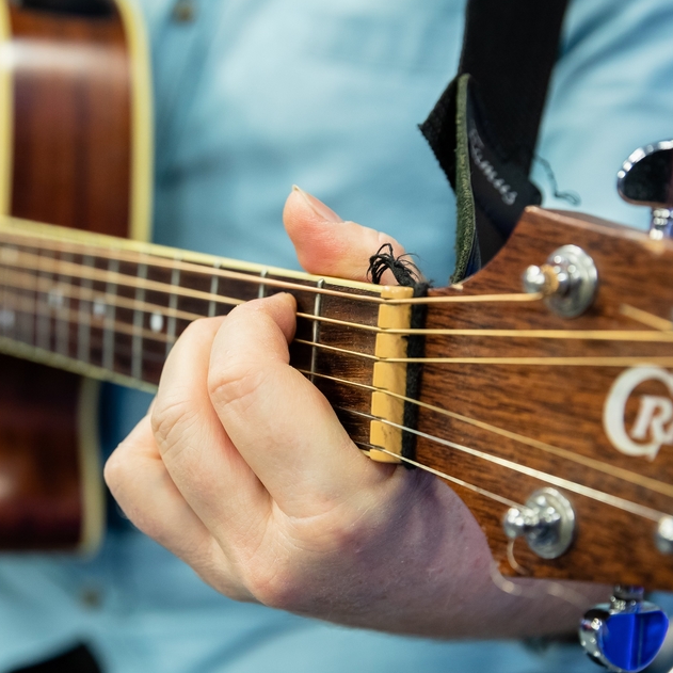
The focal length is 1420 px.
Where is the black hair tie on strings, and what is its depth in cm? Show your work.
Location: (415, 340)
Edges: (389, 243), (412, 466)
Apparent size = √((412 - 389)² + (466 - 243)²) = 224 px
Actual size ≈ 5.5 cm
Distance = focal length × actual size / apparent size = 1420 × 5.5 / 224 = 34.9 cm
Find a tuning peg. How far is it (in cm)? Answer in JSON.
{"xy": [671, 183], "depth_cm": 31.0}
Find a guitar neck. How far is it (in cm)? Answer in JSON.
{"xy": [135, 304], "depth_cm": 45.1}
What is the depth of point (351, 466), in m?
0.350
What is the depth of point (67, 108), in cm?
61.2
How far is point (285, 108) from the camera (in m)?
0.548
